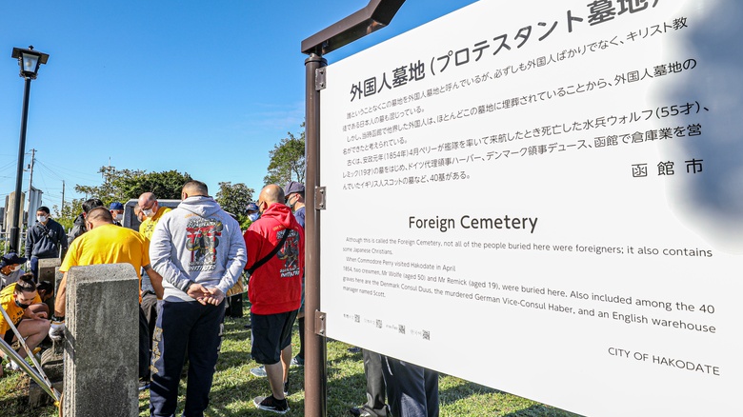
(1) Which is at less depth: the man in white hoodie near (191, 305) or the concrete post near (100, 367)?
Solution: The concrete post is nearer the lens.
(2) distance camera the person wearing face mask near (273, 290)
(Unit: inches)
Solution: Around 158.2 in.
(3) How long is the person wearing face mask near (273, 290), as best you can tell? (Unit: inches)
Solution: Estimated 67.9 in.
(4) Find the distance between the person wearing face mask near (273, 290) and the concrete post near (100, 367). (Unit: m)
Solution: About 1.422 m.
